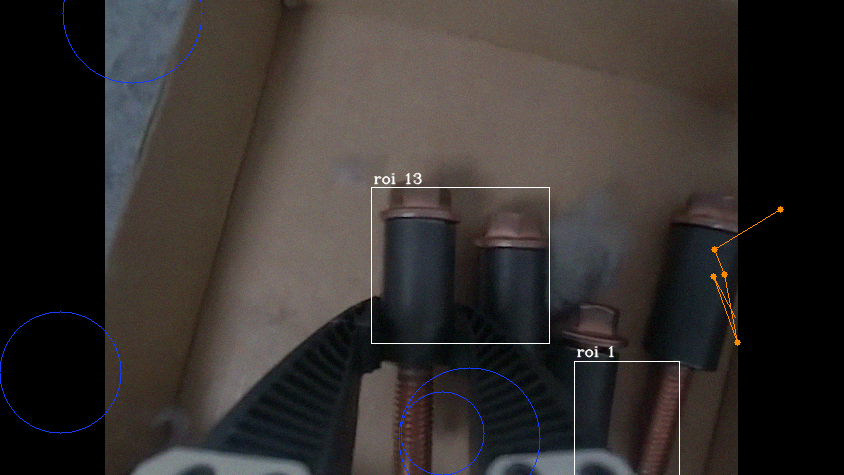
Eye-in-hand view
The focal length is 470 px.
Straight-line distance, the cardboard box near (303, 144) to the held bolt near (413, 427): 8.5 centimeters.
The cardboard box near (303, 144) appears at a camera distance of 14.2 centimeters.
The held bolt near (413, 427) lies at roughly 11.0 centimeters from the camera.
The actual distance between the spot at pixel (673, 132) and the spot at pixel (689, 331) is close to 5.9 centimeters.
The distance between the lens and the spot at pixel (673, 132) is 13.7 centimeters.
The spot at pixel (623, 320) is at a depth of 13.2 centimeters.
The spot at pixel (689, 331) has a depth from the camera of 11.6 centimeters.
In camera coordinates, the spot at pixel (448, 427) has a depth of 13.2 centimeters.
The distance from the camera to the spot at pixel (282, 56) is 14.4 centimeters.
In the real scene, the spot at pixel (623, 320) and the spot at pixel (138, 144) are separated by 15.5 centimeters, point to point.
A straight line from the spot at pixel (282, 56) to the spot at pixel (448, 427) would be 11.9 centimeters long.
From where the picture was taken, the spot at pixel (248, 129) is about 14.0 centimeters away.
